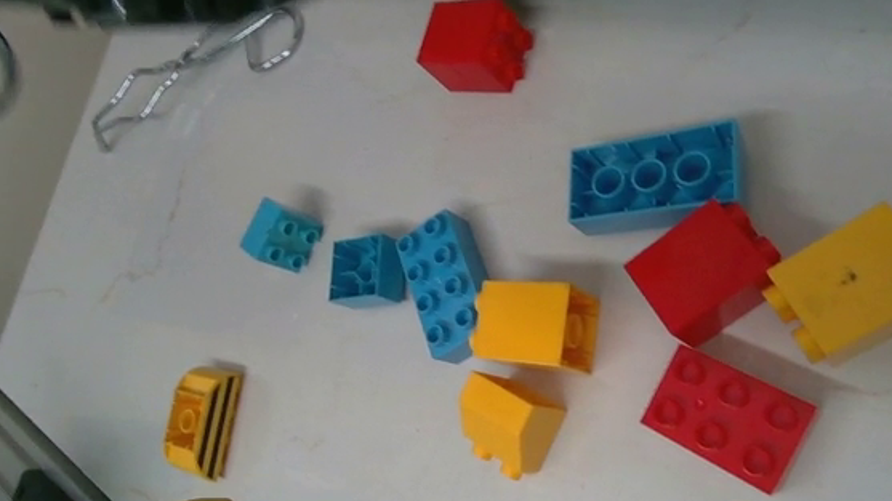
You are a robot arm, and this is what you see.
1. Can I get the width of the small red lego at (476, 44), in inches?
2.1
2. will need to grip the blue brick at (439, 255), how wide is it
[inches]
1.3
3. How far does the blue brick at (439, 255) extend at its longest, in inches?
2.6
4. What is the depth value of the small red lego at (476, 44), in inches?
11.3
